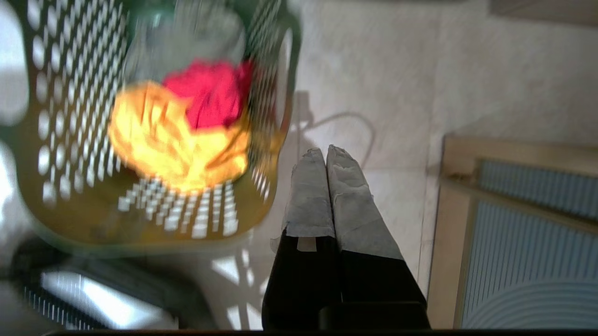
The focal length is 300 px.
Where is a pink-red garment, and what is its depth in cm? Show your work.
Pixel: (215, 84)
Endpoints: (175, 94), (247, 95)
Size in pixels = √((247 − 175)² + (95 − 94)²) = 72 px
Real size ≈ 12.6 cm
Distance from the camera = focal length × real size ÷ size in pixels = 300 × 12.6 ÷ 72 = 52.5 cm
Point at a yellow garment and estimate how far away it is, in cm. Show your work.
Pixel: (196, 157)
Endpoints: (110, 120), (247, 161)
Size in pixels = √((247 − 110)² + (161 − 120)²) = 143 px
Real size ≈ 23.6 cm
Distance from the camera = focal length × real size ÷ size in pixels = 300 × 23.6 ÷ 143 = 49.5 cm
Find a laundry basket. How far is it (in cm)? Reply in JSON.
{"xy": [106, 213], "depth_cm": 40.5}
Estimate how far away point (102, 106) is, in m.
0.475
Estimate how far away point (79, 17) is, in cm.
41.2
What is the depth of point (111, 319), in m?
0.395
